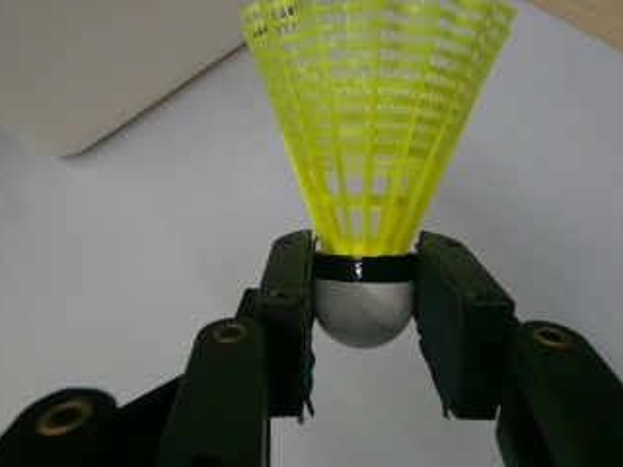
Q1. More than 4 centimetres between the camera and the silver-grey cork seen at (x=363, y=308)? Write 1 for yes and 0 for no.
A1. 1

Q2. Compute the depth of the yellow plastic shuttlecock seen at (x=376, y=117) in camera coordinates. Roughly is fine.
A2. 7 centimetres

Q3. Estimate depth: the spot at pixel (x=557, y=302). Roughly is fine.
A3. 22 centimetres

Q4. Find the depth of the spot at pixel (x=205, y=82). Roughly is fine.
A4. 32 centimetres

